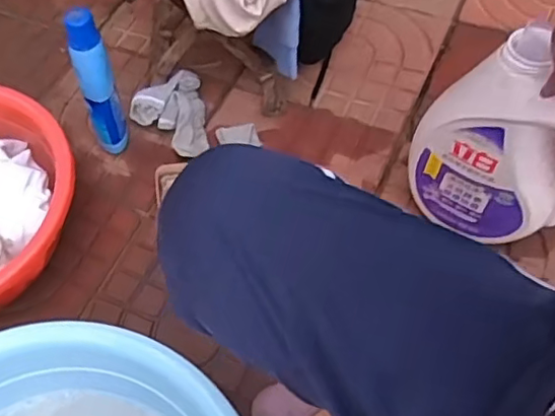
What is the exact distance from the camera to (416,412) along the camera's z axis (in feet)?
1.373

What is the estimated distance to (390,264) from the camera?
42.2 centimetres

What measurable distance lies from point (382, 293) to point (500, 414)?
0.339 ft

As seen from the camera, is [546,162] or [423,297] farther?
[546,162]

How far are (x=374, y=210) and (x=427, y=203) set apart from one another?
47.5 cm

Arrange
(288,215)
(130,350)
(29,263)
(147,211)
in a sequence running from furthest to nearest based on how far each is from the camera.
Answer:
(147,211), (29,263), (130,350), (288,215)

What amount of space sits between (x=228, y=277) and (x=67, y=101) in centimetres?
73.6

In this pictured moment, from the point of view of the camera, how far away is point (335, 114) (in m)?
1.044

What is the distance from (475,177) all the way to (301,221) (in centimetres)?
45.5

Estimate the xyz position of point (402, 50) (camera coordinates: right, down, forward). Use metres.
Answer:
(0.211, -0.273, 1.125)

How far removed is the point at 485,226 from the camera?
0.861 m

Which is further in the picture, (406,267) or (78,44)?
(78,44)

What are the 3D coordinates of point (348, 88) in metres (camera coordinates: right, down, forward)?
(0.114, -0.199, 1.071)

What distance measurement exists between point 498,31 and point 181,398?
2.805ft

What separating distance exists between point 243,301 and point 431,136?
465 mm

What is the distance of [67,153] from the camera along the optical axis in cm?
82.2

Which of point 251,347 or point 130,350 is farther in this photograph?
point 130,350

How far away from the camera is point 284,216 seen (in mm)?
419

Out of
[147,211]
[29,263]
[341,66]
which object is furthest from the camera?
[341,66]

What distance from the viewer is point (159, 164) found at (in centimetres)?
96.9

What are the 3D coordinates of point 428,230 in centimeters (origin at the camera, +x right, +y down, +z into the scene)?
(10.4, 1.7, 44.9)

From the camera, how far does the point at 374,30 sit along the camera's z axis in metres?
1.155

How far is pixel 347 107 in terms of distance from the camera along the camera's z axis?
1054 mm
